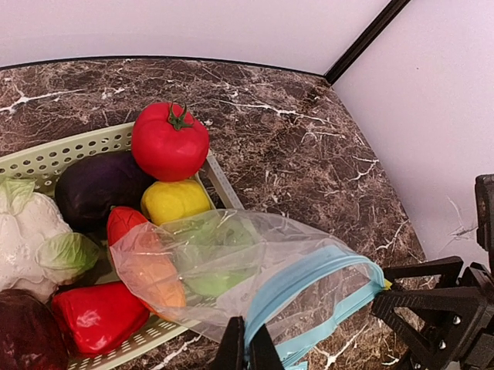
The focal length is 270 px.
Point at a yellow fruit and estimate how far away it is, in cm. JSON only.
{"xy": [176, 200], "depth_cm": 25.5}
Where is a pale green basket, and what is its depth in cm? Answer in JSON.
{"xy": [70, 150], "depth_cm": 23.3}
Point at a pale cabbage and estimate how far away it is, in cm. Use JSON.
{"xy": [23, 227], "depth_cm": 17.2}
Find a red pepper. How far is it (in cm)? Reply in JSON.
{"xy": [96, 316], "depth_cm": 17.9}
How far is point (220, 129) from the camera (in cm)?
43.2
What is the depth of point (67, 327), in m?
0.162
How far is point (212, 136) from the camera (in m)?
0.417
